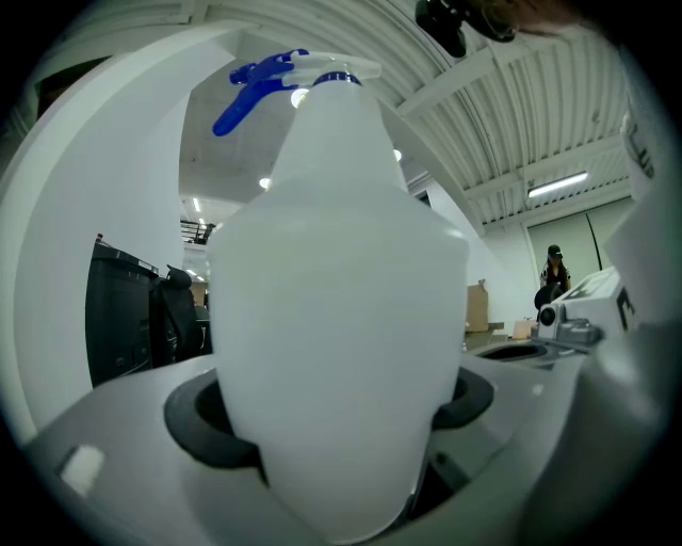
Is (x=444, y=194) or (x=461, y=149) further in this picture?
(x=444, y=194)

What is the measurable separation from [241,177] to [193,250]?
2.989 meters

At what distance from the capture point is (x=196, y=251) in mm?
4043

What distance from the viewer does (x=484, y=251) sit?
10.519 feet

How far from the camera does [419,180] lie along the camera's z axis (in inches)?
175.69

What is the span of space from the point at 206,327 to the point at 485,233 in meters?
5.209

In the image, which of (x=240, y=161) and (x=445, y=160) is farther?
(x=240, y=161)

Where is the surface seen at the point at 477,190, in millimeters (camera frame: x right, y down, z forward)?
(2170, -1300, 1926)

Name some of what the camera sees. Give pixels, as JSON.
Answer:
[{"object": "spray bottle", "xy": [341, 310]}]

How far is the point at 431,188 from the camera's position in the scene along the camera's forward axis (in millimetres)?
4332

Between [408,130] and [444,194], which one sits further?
[444,194]

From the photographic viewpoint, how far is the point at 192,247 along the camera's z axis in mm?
3904

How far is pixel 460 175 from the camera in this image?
1.786 metres

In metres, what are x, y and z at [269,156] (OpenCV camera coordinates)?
(-2.240, -3.632, 4.142)

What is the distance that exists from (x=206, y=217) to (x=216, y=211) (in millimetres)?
756

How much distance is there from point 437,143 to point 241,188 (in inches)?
245.98

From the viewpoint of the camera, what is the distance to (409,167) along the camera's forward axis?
178.47 inches

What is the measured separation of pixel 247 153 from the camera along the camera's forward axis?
387.2 cm
